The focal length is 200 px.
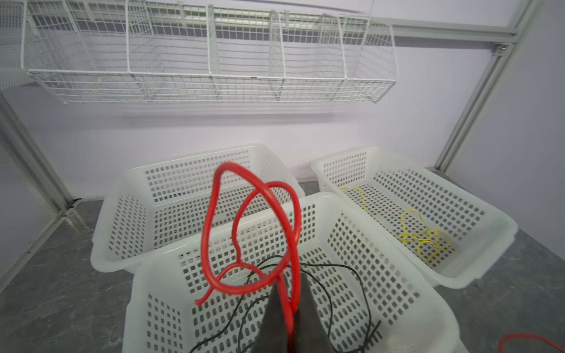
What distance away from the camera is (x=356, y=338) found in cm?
30.2

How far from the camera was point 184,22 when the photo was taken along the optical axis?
0.363m

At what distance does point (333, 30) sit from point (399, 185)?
0.401 metres

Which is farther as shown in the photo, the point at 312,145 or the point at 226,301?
the point at 312,145

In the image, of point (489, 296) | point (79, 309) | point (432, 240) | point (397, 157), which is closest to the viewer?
point (79, 309)

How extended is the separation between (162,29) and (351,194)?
0.559 m

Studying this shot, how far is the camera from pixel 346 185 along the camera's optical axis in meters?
0.589

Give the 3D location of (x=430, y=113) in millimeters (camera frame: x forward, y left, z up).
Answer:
(635, -461, 178)

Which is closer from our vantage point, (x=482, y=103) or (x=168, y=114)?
(x=168, y=114)

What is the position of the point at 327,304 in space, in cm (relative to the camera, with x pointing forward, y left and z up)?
(33.5, -6.9, -20.6)

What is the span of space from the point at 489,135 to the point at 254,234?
2.487ft

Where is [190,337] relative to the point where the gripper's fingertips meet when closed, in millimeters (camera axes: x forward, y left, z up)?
(193, 138, -171)

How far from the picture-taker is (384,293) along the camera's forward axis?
31.6 centimetres

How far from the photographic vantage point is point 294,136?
0.580m

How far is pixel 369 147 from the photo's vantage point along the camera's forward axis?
0.589 meters

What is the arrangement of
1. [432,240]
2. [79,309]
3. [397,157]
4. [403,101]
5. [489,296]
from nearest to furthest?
1. [79,309]
2. [489,296]
3. [432,240]
4. [397,157]
5. [403,101]

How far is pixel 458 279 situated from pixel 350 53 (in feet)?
1.519

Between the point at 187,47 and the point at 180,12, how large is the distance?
62 millimetres

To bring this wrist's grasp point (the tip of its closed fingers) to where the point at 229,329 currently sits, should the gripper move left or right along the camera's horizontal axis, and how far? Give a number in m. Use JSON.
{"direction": "left", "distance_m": 0.084}

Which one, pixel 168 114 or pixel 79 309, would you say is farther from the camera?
pixel 168 114

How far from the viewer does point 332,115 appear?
1.875ft

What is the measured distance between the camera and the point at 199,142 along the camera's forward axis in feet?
1.729

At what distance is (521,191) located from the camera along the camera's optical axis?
1.793 ft

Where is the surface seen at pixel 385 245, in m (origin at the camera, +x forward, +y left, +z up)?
(0.316, -0.158, -0.107)

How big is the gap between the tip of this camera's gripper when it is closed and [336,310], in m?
0.297

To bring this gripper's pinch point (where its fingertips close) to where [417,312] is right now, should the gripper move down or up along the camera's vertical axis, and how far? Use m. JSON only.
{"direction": "down", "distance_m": 0.127}

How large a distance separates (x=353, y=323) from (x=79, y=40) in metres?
0.657
